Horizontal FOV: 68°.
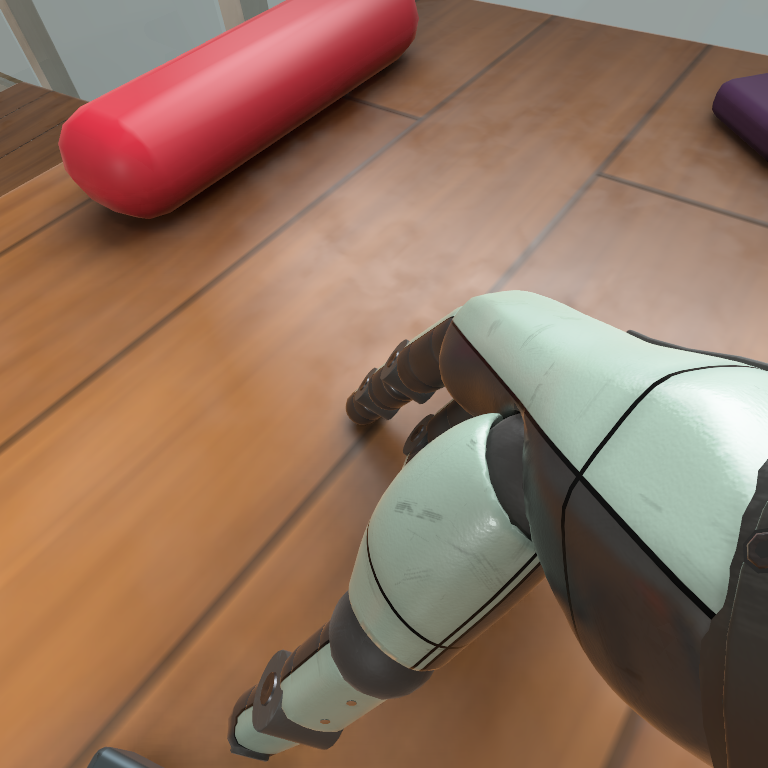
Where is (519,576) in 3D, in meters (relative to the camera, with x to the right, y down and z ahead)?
(0.021, 0.030, 0.089)

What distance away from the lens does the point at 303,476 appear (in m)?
0.21

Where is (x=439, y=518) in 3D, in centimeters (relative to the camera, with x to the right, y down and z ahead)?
(0.9, 2.1, 9.0)

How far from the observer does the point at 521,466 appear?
86mm

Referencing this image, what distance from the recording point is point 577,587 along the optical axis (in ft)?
0.23

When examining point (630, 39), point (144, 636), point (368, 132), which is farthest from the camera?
point (630, 39)

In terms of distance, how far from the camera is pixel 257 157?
1.156 feet

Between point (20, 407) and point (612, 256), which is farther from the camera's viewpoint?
point (612, 256)

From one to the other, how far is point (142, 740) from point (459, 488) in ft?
0.46

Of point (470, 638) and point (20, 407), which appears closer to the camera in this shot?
point (470, 638)

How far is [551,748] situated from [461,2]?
1.755 ft

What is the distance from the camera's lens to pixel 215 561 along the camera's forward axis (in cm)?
19.5

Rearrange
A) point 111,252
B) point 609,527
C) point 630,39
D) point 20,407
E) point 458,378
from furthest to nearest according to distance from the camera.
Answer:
point 630,39 > point 111,252 > point 20,407 > point 458,378 > point 609,527

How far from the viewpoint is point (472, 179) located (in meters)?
0.32

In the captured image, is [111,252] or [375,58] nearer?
[111,252]

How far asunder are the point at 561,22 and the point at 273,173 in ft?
0.91

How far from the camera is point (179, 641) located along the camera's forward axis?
7.07 inches

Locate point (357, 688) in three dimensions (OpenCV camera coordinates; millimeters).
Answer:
(-5, 57, 106)

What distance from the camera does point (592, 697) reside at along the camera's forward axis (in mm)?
162

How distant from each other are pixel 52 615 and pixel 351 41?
1.144ft

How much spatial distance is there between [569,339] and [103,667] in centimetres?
17.3

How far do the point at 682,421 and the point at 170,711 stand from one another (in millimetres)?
170

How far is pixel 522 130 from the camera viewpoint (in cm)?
34.9
